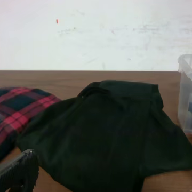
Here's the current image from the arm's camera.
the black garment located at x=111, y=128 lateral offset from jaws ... 0.9 centimeters to the left
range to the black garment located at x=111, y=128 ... 29.4 centimeters
